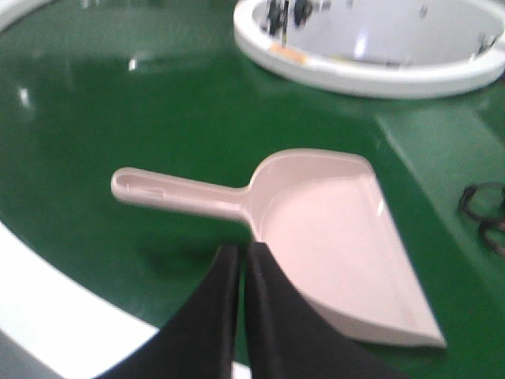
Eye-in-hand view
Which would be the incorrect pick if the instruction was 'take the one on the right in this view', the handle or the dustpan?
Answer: The handle
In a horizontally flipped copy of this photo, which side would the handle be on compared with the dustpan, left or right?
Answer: Right
